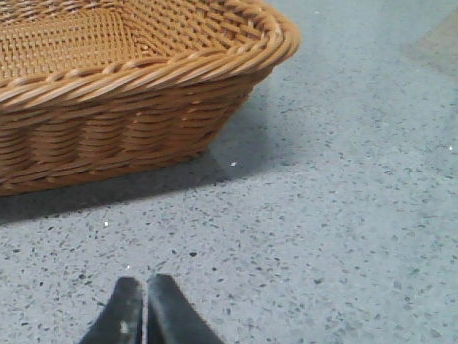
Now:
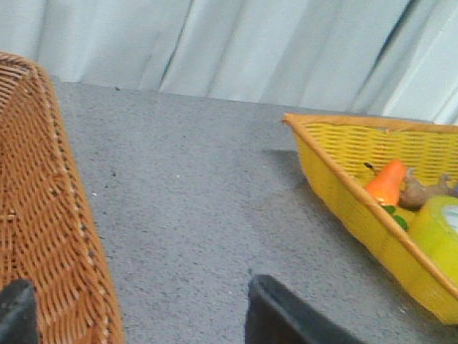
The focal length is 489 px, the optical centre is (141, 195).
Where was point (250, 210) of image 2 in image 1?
[416, 17]
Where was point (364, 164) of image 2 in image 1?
out of view
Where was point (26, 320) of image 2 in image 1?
on the gripper
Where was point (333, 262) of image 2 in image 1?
out of view
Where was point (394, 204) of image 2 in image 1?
out of view
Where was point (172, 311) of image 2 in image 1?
[351, 92]
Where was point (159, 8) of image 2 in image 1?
out of view
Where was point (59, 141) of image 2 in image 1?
out of view
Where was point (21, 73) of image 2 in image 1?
out of view
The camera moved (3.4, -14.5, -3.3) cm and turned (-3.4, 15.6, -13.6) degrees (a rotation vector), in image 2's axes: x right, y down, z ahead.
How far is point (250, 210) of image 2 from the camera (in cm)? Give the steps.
Same point in image 1: (416, 17)
Lens distortion: small
With the camera's turn undone = (416, 17) rotated by (3.4, -15.6, 13.6) degrees = (298, 55)
Disparity in y = 55 - 210 = -155 px
Pixels from centre = 55 - 195 = -140 px
Depth = (focal length * move down - pixels from centre * move ahead) / disparity = (489 * (-14.5) - (-140) * (-3.3)) / (-155) = (-7090.5 - 462) / (-155) = -7552.5 / (-155) = 48.7 cm
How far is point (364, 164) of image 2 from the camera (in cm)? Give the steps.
Same point in image 1: out of view, so can't triangulate
Depth by eye ≈ 58.7 cm
